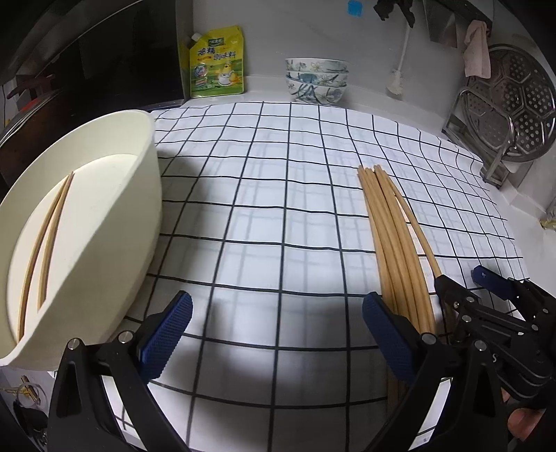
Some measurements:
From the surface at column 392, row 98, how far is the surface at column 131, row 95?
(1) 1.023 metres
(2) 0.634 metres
2

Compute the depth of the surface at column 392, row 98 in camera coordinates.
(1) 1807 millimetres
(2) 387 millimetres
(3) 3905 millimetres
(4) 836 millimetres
2

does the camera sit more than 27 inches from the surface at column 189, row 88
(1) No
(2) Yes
1

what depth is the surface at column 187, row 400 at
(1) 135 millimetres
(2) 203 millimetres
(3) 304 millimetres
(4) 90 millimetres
4

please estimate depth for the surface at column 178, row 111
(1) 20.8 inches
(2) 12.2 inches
2

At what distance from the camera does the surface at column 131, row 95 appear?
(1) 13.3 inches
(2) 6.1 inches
1

